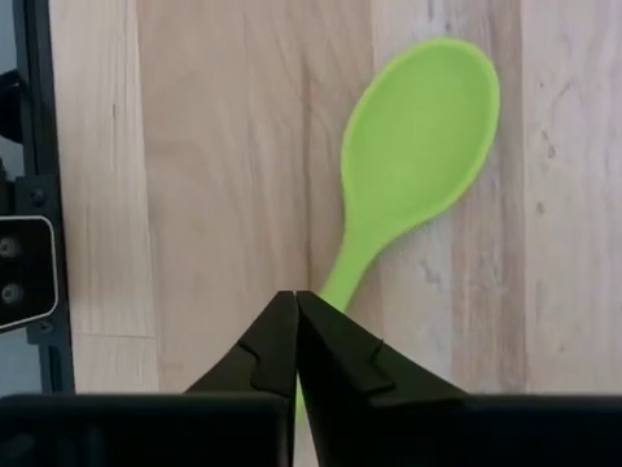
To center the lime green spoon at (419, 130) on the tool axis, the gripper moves 5cm to the right and 4cm up.
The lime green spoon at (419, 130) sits 8cm from the gripper's fingertips.
